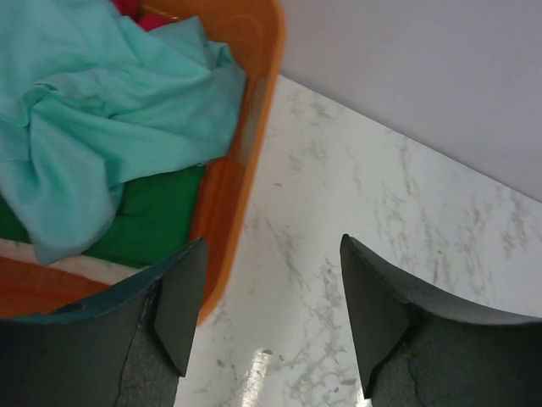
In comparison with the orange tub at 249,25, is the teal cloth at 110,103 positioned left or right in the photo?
left

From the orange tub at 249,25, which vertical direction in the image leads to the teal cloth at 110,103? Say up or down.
down

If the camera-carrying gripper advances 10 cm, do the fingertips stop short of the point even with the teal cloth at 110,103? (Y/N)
Y

